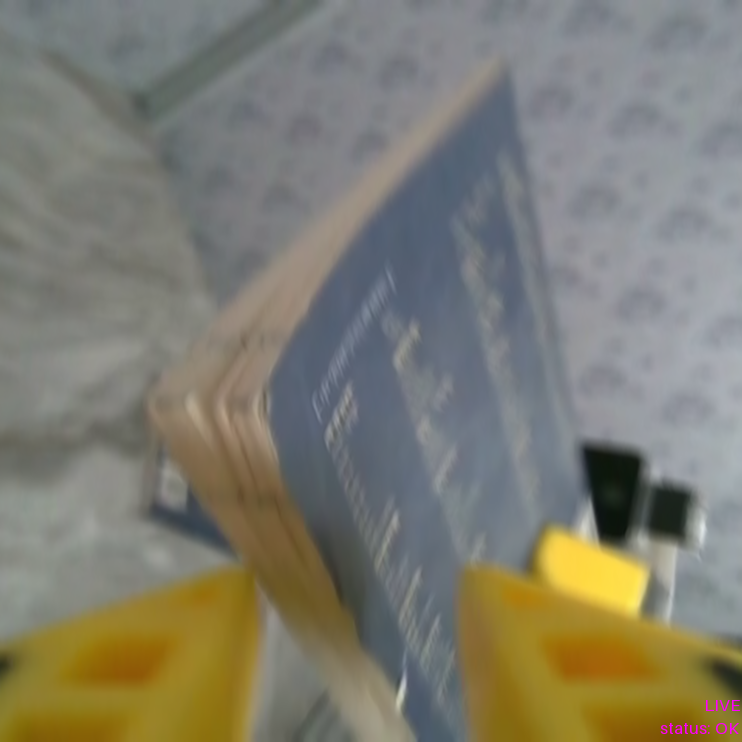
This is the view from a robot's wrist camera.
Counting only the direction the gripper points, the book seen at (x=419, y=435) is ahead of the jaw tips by 1 inch.
